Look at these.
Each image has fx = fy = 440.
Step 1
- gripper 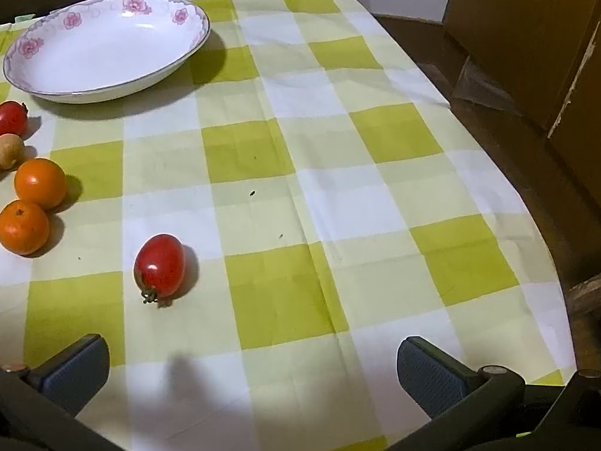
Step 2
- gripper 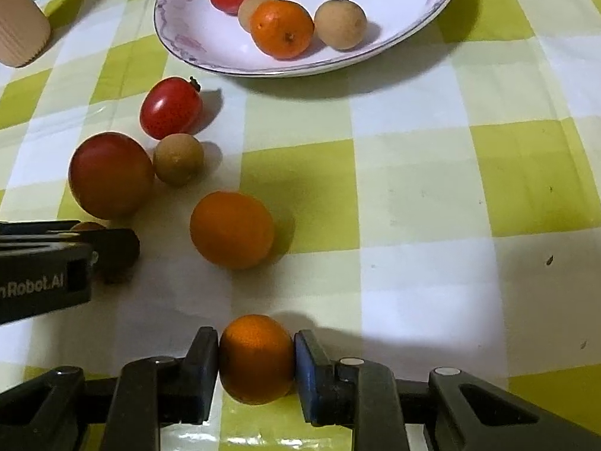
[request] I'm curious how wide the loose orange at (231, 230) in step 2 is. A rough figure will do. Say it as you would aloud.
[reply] Four centimetres.
